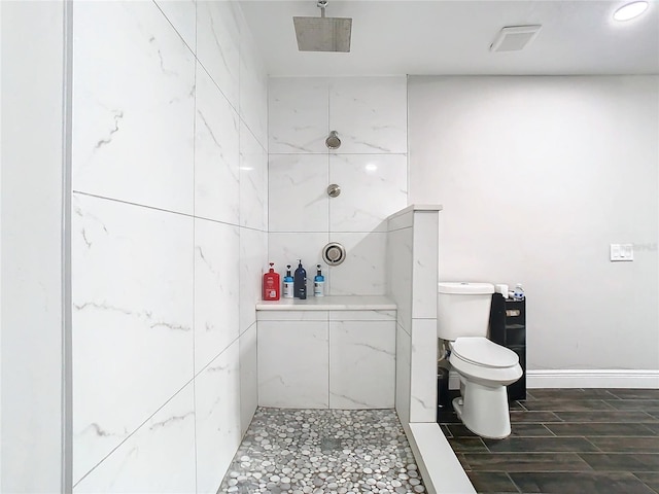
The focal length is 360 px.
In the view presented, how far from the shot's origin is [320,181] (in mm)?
2744

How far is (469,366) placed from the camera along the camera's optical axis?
6.80 feet

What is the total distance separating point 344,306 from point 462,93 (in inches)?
72.5

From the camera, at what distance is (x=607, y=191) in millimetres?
2719

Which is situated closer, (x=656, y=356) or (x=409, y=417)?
(x=409, y=417)

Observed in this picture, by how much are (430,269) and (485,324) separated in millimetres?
845

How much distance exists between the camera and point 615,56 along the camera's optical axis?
2.45m

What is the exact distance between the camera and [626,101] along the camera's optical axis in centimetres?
272

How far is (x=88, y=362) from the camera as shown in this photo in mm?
706

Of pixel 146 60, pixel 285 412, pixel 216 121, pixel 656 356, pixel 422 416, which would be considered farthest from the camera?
pixel 656 356

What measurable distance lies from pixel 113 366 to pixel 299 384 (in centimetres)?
165

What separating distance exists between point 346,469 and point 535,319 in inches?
73.0

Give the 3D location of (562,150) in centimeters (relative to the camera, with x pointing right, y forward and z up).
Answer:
(175, 272, 72)

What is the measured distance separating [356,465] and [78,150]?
1703 mm

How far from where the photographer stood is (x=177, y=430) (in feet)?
3.65

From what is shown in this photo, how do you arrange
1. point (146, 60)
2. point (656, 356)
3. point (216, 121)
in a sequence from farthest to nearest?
point (656, 356), point (216, 121), point (146, 60)

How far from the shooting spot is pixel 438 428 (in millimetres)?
1866

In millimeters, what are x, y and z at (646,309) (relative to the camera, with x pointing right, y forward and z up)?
(2351, 2699, -463)

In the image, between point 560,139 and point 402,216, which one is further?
point 560,139

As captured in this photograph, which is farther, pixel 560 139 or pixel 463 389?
pixel 560 139

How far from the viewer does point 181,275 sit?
115cm

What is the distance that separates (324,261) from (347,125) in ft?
3.44

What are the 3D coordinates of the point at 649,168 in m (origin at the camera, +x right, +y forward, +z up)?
(2.39, 2.72, 0.59)
